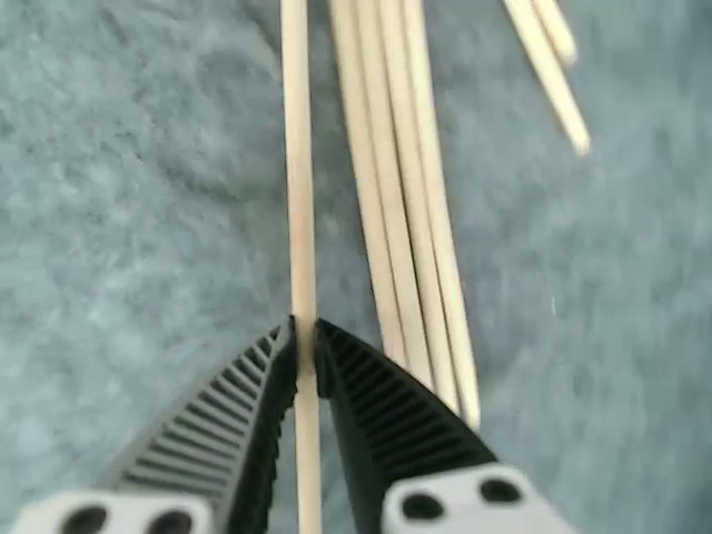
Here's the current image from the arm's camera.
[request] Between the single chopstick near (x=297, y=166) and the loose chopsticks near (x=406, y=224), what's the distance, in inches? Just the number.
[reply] 1.3
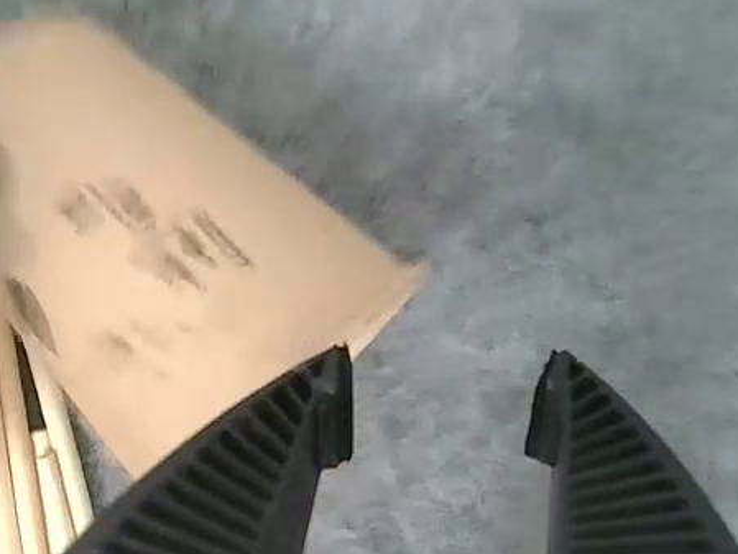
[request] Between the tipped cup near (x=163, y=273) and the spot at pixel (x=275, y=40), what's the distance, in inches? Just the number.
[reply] 2.9
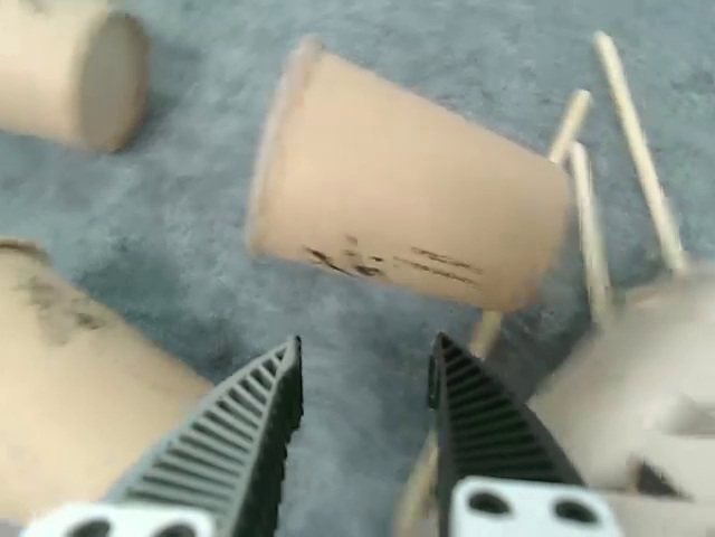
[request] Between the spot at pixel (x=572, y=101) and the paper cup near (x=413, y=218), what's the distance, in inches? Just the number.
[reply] 5.0
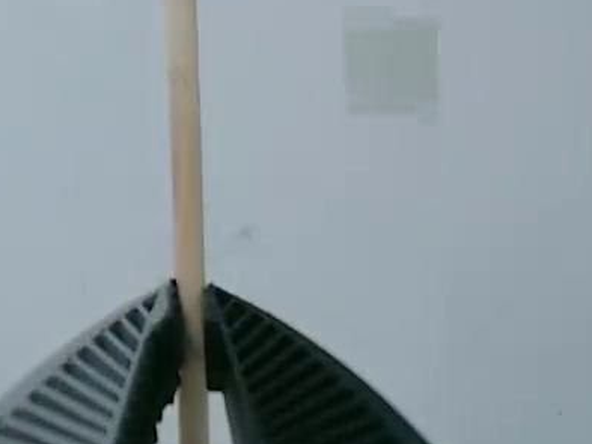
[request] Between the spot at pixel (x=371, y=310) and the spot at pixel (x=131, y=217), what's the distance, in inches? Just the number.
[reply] 5.8
